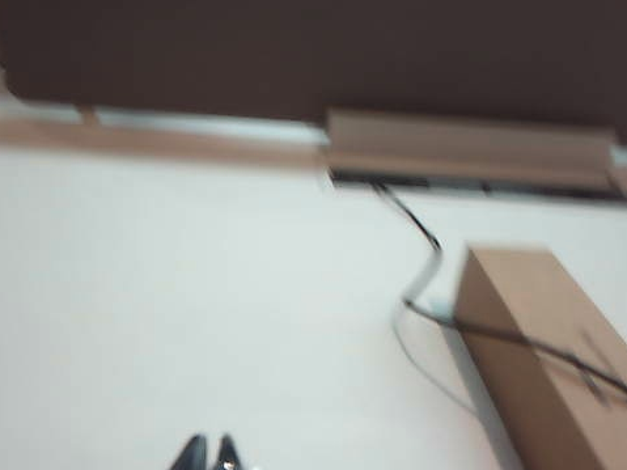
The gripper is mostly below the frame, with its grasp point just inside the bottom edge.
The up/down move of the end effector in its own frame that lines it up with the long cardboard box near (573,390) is 6.5 inches down.
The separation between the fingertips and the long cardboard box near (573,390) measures 11.9 inches.
